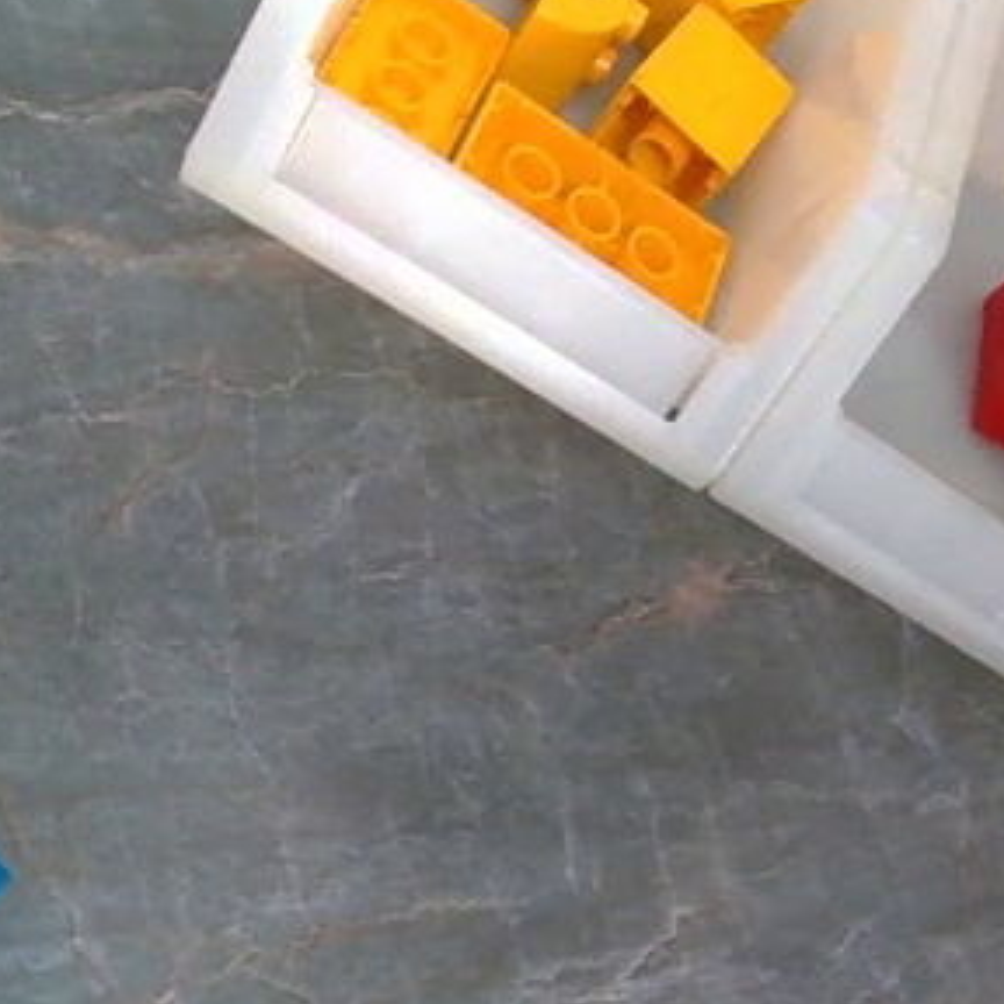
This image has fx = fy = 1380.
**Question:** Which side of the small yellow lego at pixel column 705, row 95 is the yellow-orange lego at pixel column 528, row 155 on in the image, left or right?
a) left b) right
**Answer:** a) left

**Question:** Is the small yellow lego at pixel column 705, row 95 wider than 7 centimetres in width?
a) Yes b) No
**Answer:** b) No

